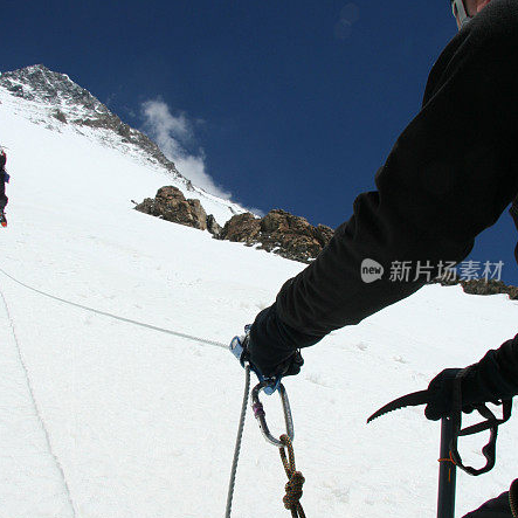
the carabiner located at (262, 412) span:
114 mm
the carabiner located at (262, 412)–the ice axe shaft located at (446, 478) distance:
317 mm
